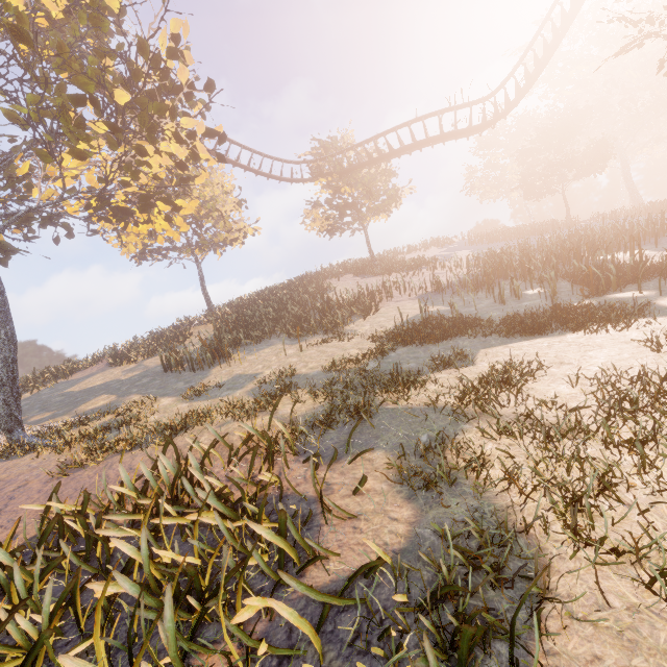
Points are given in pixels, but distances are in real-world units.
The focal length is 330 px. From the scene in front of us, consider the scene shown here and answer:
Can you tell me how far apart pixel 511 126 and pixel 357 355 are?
53.1 meters

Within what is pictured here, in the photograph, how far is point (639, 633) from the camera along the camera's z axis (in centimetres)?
229

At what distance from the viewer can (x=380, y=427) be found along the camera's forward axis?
6.07 meters

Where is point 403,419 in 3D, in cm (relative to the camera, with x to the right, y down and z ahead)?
(133, 163, 632)

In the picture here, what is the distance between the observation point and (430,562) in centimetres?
301

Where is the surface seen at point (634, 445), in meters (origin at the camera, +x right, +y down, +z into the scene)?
(3.61, 1.35, 4.01)

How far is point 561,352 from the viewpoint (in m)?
7.64

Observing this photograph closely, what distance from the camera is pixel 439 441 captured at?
5.30 metres

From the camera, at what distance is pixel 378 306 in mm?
17766

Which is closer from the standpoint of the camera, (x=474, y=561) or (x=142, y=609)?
(x=142, y=609)

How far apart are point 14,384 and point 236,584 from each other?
12.0m

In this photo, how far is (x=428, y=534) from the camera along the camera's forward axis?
3.55 meters

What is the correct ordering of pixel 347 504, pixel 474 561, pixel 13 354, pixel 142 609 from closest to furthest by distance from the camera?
1. pixel 142 609
2. pixel 474 561
3. pixel 347 504
4. pixel 13 354

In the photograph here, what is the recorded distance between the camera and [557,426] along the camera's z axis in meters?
4.61

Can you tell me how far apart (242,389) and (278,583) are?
802cm

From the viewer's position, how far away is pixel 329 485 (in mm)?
4828

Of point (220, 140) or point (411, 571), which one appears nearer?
point (411, 571)

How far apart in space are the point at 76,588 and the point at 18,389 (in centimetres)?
1080

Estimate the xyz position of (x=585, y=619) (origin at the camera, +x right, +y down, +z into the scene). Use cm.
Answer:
(185, 210, 245)

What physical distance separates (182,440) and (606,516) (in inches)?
302

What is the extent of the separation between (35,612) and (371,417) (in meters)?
5.14

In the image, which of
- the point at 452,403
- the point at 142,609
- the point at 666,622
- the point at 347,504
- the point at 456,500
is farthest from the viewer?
the point at 452,403

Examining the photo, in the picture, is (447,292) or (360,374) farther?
(447,292)
